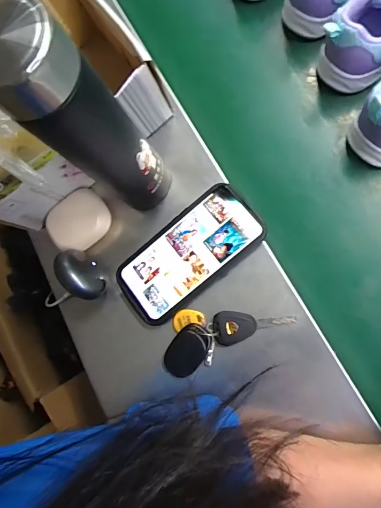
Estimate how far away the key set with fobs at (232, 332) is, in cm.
35.6
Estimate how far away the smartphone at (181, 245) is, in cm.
37.4
